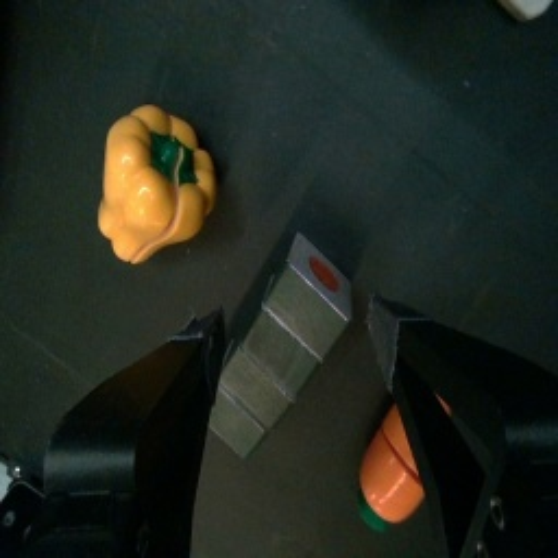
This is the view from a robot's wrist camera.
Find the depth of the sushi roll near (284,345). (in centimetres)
17.0 cm from the camera.
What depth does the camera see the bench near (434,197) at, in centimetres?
Estimated at 17.2 cm.
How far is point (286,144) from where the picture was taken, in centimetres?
It's 17.8 cm away.
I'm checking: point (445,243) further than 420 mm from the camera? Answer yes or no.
No
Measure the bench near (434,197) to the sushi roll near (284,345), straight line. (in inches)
Roughly 3.7 in in a straight line.
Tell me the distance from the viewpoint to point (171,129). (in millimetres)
167 mm, roughly.
